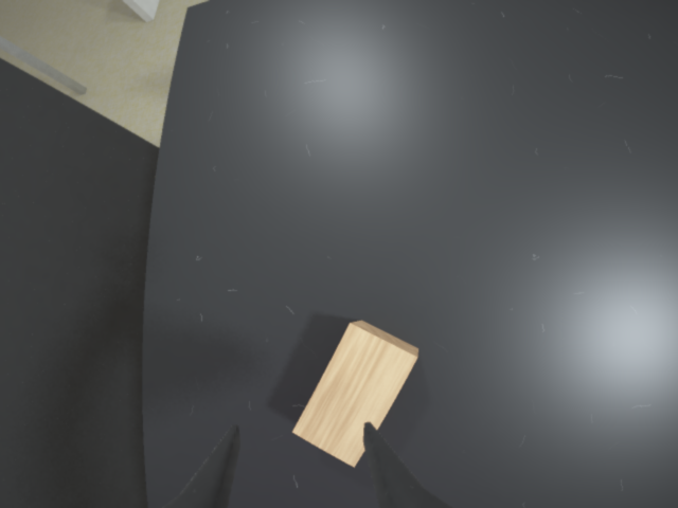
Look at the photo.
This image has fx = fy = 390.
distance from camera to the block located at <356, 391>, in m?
0.214 metres
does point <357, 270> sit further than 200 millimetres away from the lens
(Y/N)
Y
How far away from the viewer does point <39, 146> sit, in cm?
45.9 centimetres
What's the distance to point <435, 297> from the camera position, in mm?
254 millimetres
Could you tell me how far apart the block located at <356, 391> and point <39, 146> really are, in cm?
58.7 centimetres
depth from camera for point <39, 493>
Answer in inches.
16.0 inches
